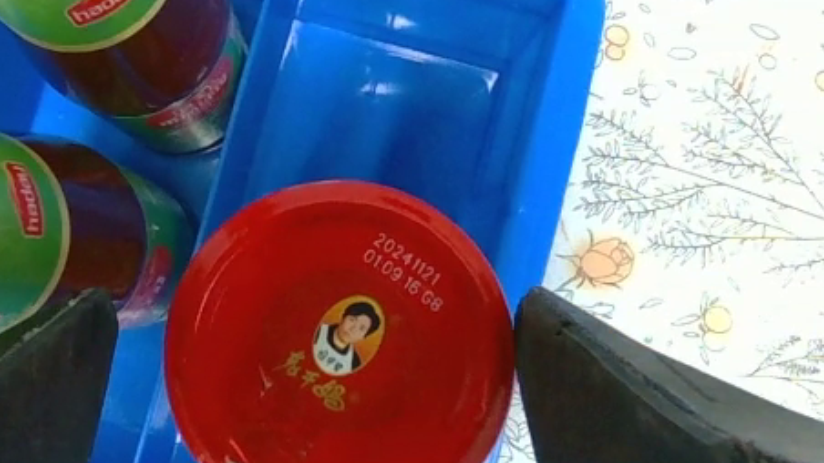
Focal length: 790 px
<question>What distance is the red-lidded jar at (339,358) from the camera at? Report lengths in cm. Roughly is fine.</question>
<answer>14cm</answer>
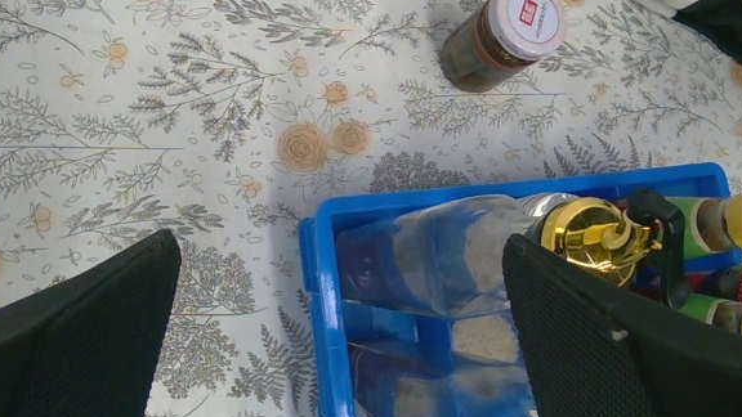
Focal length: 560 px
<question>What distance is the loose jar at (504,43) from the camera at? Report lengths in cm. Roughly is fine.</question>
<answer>41cm</answer>
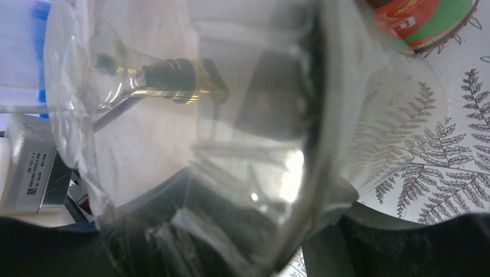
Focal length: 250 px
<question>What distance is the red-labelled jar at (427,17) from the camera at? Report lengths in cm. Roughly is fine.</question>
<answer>13cm</answer>
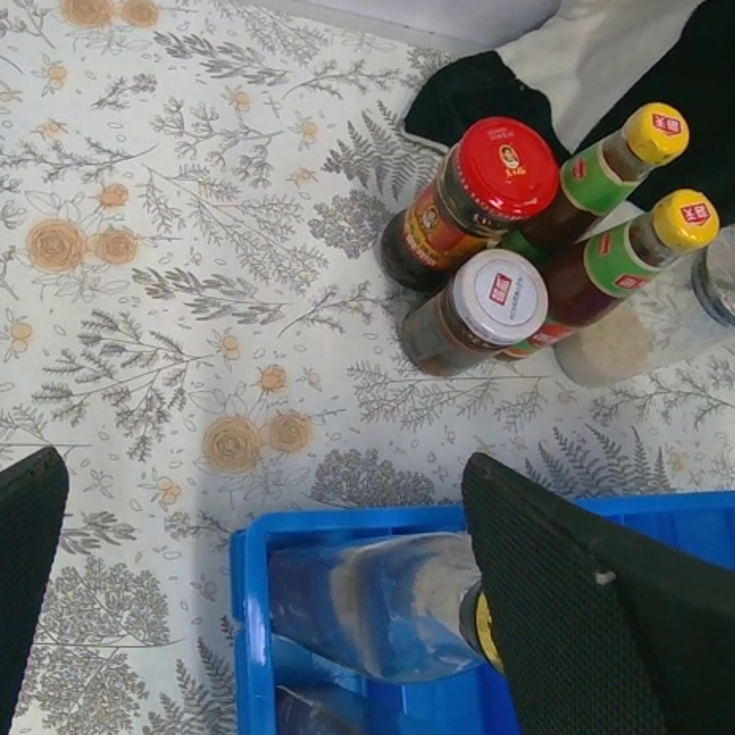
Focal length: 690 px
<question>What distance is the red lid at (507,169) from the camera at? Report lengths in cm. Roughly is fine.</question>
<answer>40cm</answer>
